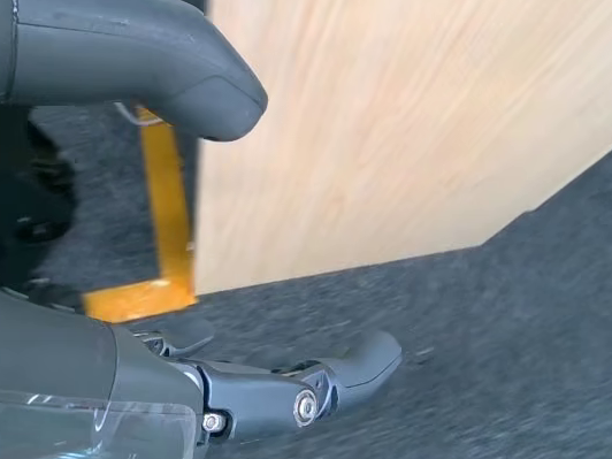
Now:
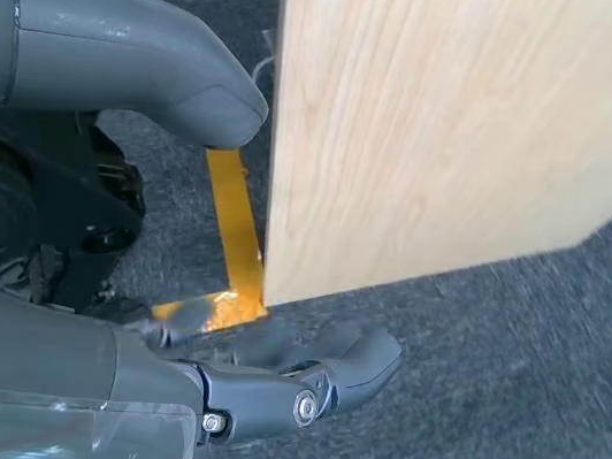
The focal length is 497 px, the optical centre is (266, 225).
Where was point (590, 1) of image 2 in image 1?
[476, 38]
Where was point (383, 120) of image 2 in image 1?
[302, 127]
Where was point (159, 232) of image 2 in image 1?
[92, 222]
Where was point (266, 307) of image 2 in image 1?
[195, 296]
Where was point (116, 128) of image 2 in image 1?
[49, 116]
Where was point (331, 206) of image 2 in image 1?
[256, 203]
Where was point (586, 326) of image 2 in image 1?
[485, 317]
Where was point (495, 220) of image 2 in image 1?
[407, 220]
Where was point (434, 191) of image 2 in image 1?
[350, 192]
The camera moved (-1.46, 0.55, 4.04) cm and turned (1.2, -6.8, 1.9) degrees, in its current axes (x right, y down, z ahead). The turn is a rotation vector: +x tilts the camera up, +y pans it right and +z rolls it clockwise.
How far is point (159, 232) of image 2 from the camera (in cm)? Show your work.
Match in image 1: (92, 222)
Lens distortion: small
Without the rotation = (92, 222) rotated by (-1.2, 6.8, -1.9) degrees = (156, 237)
Shift in y = 237 − 232 = 5 px, too small to triangulate
Depth by eye ≈ 86.5 cm
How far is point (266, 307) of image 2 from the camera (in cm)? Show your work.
Match in image 1: (195, 296)
Lens distortion: small
Without the rotation = (195, 296) rotated by (-1.2, 6.8, -1.9) degrees = (257, 307)
Shift in x = 257 − 266 = -9 px, too small to triangulate
Depth by eye ≈ 80.8 cm
